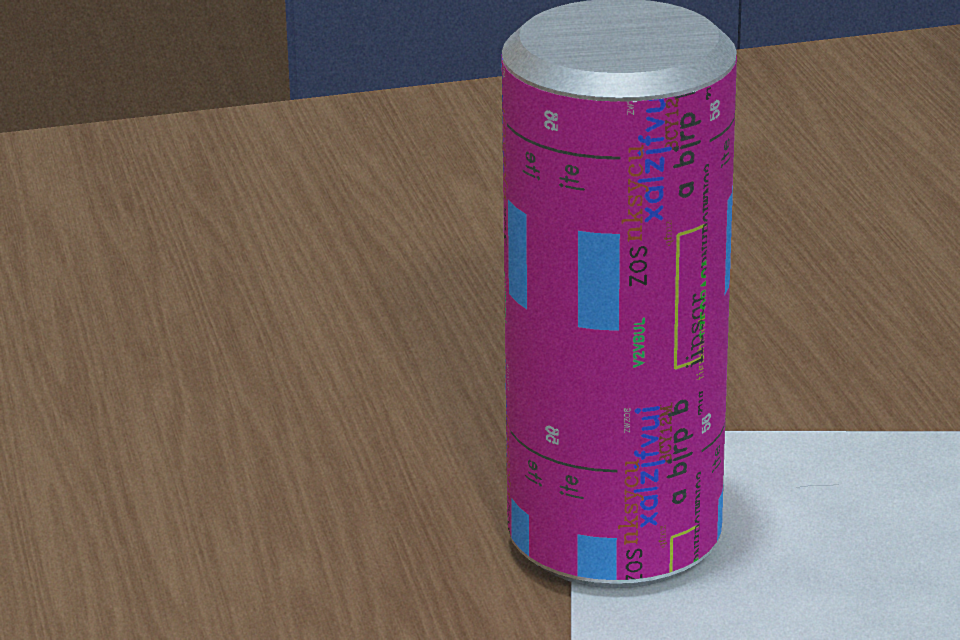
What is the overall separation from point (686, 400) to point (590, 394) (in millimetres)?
23

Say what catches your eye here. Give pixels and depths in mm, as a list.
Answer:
- can (617, 287): 607 mm

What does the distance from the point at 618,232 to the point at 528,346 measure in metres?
0.04

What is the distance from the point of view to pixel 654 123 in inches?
23.18

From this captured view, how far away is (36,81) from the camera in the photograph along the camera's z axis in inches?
105.05

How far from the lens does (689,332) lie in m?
0.62

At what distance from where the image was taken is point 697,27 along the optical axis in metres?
0.61

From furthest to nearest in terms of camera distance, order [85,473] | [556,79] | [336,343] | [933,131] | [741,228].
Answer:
1. [933,131]
2. [741,228]
3. [336,343]
4. [85,473]
5. [556,79]

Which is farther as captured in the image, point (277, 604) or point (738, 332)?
point (738, 332)

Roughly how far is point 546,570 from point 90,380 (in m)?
0.16

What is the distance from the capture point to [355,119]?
2.974ft

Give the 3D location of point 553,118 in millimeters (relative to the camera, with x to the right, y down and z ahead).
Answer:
(16, -44, 593)

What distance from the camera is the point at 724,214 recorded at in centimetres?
61.5

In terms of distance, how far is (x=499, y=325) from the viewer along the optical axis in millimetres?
774

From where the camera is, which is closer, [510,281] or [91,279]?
[510,281]

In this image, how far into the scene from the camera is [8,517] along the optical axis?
68.5 cm

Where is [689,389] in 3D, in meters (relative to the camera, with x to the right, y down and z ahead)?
(0.049, 0.016, 0.625)

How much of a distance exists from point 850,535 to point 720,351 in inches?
2.72
